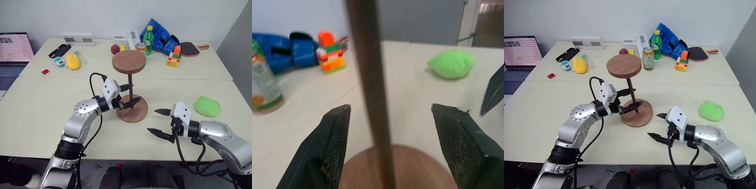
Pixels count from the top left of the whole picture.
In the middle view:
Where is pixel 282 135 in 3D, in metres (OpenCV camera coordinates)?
(-0.153, 0.063, 0.249)

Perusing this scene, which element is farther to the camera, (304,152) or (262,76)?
(262,76)

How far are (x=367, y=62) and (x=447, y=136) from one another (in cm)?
5.7

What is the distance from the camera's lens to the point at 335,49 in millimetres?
422

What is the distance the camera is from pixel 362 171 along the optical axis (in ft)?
0.582

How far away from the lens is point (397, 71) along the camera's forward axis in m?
0.405

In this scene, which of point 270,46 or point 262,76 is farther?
point 270,46

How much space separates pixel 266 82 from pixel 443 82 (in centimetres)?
35.4

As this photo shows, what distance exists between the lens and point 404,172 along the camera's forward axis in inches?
6.76

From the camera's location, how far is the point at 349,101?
0.312 metres

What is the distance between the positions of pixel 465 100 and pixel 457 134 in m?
0.240

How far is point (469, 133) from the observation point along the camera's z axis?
6.4 centimetres

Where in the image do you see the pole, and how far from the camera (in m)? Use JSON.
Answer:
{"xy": [370, 86], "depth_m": 0.064}

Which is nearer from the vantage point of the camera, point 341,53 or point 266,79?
point 266,79

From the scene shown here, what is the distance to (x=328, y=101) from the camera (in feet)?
1.052

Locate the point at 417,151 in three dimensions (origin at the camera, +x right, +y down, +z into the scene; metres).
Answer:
(0.050, 0.069, 0.191)

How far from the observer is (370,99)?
6.7 centimetres

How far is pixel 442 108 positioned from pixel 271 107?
32.4 centimetres
